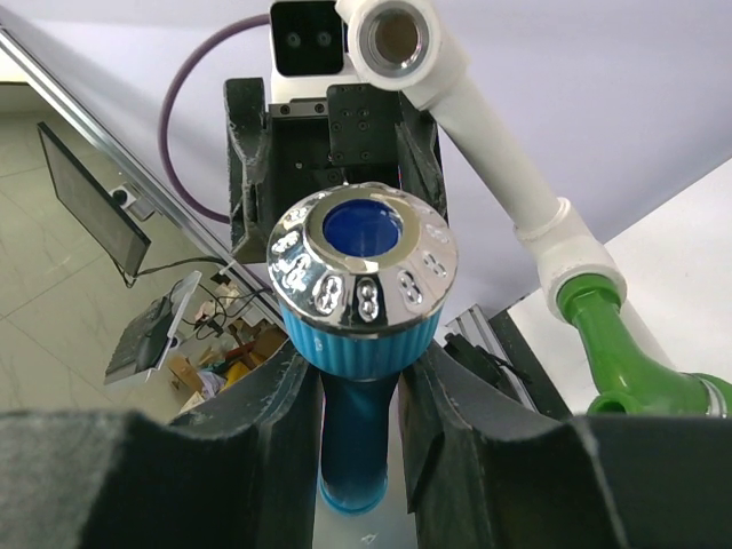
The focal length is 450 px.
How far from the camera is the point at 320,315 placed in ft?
0.258

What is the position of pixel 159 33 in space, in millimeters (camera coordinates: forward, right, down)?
(671, -316, -375)

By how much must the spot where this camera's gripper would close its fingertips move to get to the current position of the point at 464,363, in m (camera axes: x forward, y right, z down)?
(0.371, 0.115, 0.079)

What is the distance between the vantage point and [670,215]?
2.217ft

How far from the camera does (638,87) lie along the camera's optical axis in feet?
2.312

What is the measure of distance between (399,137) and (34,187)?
3.641m

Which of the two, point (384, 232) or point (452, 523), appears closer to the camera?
point (452, 523)

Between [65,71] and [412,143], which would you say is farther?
[65,71]

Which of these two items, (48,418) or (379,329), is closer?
(48,418)

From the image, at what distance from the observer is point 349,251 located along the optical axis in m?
0.084

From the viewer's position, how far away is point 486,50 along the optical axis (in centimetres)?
68.2

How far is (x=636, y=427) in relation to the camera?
0.110 ft

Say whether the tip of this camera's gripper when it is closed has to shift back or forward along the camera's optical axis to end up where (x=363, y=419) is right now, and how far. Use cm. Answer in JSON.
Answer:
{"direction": "back", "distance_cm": 3.8}

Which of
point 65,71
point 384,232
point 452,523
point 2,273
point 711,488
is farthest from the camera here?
point 2,273

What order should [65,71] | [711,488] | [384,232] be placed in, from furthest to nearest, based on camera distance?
[65,71] > [384,232] > [711,488]

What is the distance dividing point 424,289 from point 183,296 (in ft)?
2.409

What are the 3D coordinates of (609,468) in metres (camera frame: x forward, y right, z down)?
(0.031, 0.017, 0.013)

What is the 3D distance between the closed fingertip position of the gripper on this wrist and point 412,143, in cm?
10.3

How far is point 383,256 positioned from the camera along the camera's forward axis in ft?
0.270

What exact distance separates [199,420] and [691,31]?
89.7cm

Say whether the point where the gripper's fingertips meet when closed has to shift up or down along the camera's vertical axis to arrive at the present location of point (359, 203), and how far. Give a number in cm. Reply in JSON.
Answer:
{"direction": "up", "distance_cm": 3.3}

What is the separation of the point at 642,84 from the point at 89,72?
34.60 inches

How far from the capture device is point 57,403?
2467 millimetres

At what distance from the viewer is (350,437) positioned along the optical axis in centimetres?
11.5

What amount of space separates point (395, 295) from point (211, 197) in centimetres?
76.1

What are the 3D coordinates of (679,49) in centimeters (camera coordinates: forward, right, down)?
(68.6, 48.5, -35.8)

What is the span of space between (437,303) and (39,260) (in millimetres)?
3387
